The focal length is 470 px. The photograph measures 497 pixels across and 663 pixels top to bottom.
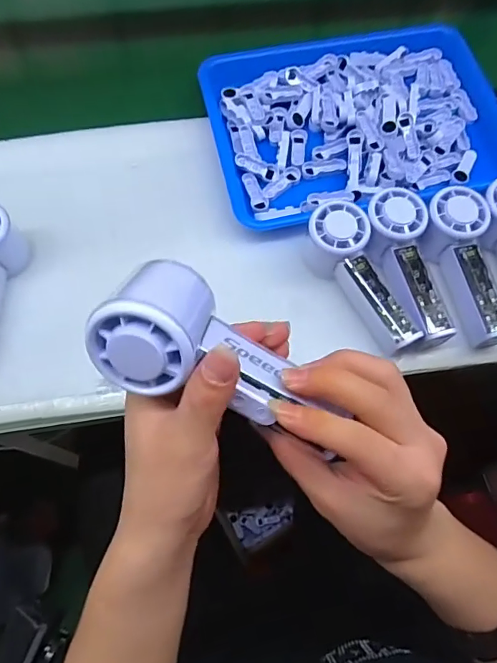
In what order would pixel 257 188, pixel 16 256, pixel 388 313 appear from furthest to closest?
pixel 257 188 → pixel 16 256 → pixel 388 313

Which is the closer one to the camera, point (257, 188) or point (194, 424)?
point (194, 424)

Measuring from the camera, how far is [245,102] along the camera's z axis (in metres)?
0.54

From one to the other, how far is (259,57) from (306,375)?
0.48 meters

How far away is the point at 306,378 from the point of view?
252 millimetres

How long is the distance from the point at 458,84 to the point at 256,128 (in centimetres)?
26.5

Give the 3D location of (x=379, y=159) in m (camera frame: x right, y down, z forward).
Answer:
(0.145, -0.190, 0.516)

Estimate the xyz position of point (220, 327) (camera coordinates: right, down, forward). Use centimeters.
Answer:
(-1.6, -0.2, 26.6)

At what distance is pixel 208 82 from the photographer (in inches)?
21.84

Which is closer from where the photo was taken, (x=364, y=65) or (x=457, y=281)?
(x=457, y=281)

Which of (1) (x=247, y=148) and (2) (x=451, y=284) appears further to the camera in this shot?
(1) (x=247, y=148)

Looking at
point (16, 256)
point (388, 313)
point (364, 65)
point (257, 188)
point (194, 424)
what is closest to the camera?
point (194, 424)

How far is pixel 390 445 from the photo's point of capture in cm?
24.4

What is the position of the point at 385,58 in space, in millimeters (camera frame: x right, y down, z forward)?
(172, -340, 582)

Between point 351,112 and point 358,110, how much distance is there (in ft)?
0.05

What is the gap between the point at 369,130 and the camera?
53.1 cm

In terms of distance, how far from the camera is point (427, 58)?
597 mm

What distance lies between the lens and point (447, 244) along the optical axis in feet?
1.51

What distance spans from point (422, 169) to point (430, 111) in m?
0.10

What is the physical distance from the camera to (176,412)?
0.25 meters

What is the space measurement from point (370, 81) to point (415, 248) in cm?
25.5

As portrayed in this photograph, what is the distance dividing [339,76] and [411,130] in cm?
12.2

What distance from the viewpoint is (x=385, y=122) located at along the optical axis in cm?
53.0
